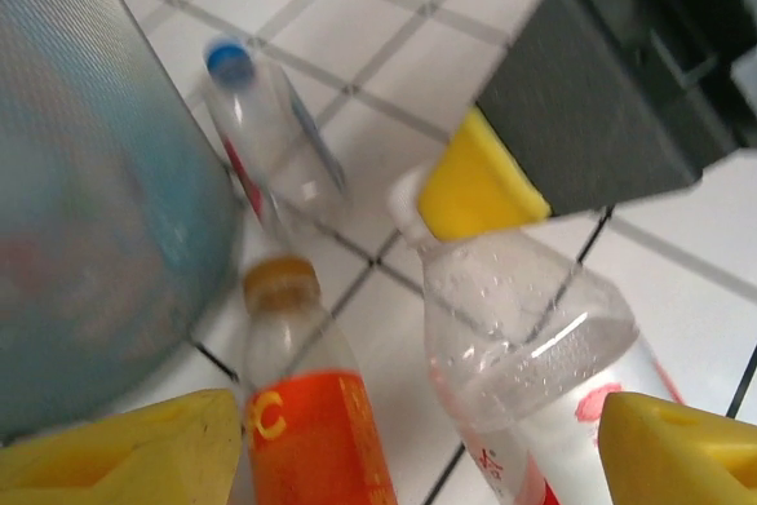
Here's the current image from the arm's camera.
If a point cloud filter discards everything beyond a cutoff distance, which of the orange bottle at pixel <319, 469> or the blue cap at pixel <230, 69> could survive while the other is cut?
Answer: The orange bottle.
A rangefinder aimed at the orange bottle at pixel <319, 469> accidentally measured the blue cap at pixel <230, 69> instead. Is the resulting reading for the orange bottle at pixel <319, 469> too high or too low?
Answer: Too high.
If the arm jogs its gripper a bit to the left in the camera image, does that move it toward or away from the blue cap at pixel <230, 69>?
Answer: Toward.
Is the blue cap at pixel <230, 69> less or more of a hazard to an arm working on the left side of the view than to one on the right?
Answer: More.
